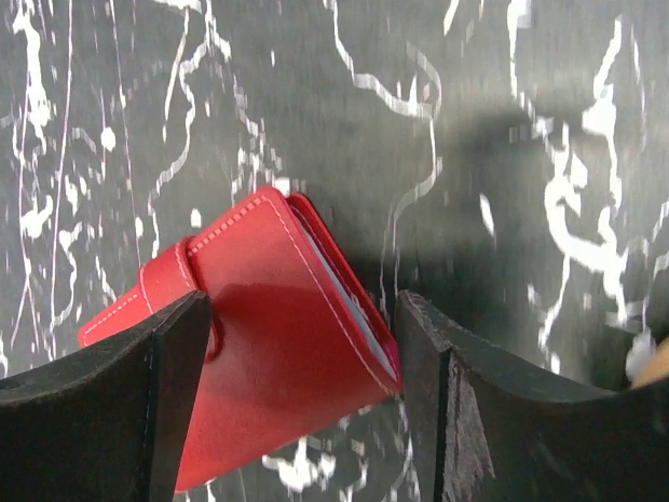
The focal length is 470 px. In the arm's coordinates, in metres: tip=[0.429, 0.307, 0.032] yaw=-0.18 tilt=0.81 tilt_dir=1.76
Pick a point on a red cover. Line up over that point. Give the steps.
Red cover: pixel (296, 369)
Going straight down, the gripper lands at: (299, 303)
Error right in the image ≈ 0.002 m
Error up in the image ≈ -0.020 m
Image right, in the arm's axes = (cos(yaw), sin(yaw)) = (cos(-0.18), sin(-0.18)) = (0.984, -0.179)
Image up, in the arm's axes = (-sin(yaw), cos(yaw)) = (0.179, 0.984)
Move = error right × image right + error up × image up = 0.002 × (0.984, -0.179) + (-0.020) × (0.179, 0.984) = (-0.002, -0.020) m
Goal = tip + move = (0.429, 0.307) + (-0.002, -0.020) = (0.427, 0.287) m
Distance to move = √((-0.002)² + (-0.020)²) = 0.02010 m
Lined up before moving (within 0.02 m)? 0.02010 ≥ 0.02, so no
